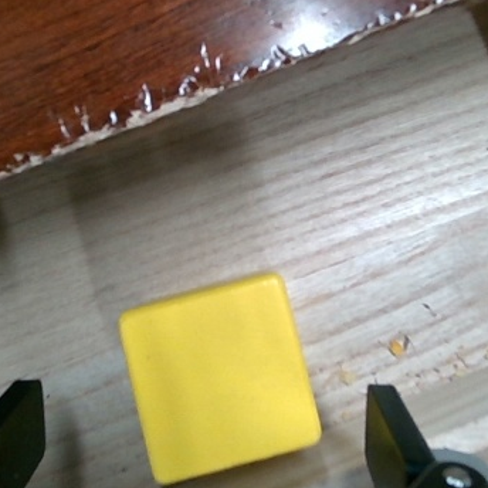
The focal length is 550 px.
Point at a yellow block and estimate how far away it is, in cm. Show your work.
Pixel: (224, 400)
Edges: (197, 290), (240, 464)
Size in pixels = √((240 - 197)² + (464 - 290)²) = 179 px
Physical size ≈ 5.0 cm
Distance = focal length × physical size / size in pixels = 550 × 5.0 / 179 = 15.4 cm
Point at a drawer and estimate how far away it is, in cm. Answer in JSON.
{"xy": [464, 182], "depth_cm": 21.1}
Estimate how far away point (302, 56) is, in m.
0.126
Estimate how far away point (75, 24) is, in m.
0.128
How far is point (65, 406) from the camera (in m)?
0.203
